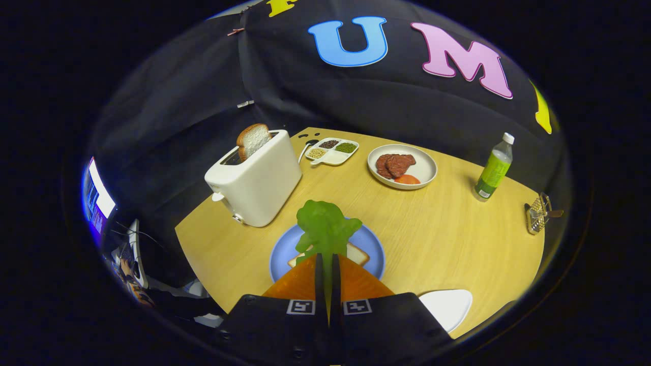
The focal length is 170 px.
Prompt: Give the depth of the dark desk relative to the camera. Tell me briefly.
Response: This photo doesn't show any dark desk.

Prompt: Any idea how far the blue plate @ (285, 249) is from point (266, 245)? Tell me briefly.
Response: Best guess: 5.4 cm.

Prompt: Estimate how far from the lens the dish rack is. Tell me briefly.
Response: The camera can't see the dish rack from here.

Prompt: Next, the distance between point (379, 180) and point (350, 306). Tell me briefly.
Response: Close to 39.4 cm.

Prompt: please estimate depth for the desk @ (432, 239)
Tell me briefly.
Response: 27.4 cm.

Prompt: How far into the scene is the toaster, counting from the camera? Tell me briefly.
Response: The depth is 29.8 cm.

